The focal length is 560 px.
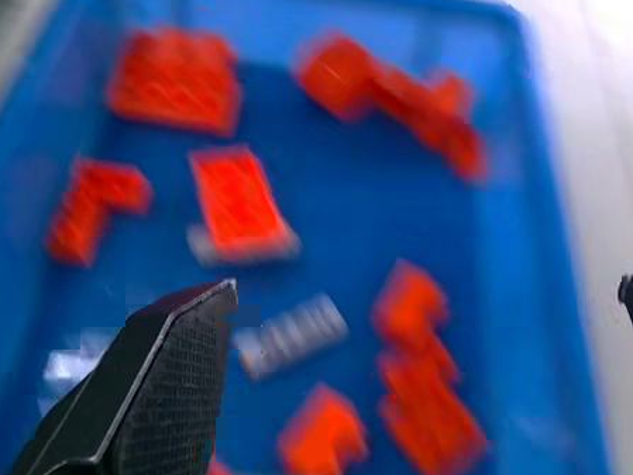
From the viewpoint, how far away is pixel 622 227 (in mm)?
290

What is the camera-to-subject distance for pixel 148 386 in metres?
0.07

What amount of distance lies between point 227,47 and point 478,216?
15.8 centimetres

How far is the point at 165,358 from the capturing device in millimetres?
71

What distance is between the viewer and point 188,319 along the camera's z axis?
0.08m

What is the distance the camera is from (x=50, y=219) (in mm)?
238

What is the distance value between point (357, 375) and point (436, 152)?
0.13 meters

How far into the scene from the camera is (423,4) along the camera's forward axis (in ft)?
0.92

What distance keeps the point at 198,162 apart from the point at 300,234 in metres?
0.06

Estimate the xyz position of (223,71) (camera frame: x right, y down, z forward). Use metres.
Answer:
(-0.048, -0.087, 0.296)

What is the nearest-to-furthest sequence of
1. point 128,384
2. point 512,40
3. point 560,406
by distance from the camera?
point 128,384 → point 560,406 → point 512,40

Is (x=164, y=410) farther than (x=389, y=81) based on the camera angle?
No

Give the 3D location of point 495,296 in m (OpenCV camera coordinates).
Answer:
(0.082, 0.027, 0.248)

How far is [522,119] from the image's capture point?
25.7 cm

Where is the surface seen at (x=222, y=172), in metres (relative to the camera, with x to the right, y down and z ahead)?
(-0.043, -0.030, 0.262)

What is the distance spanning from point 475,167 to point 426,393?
0.417ft

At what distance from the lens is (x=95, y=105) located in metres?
0.27

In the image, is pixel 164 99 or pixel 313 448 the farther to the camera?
pixel 164 99

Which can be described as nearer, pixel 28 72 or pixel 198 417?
pixel 198 417

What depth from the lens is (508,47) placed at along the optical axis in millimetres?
285

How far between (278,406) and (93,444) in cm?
16.5

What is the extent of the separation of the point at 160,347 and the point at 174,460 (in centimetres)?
1.4

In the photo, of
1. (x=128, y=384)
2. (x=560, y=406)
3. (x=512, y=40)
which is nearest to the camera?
(x=128, y=384)
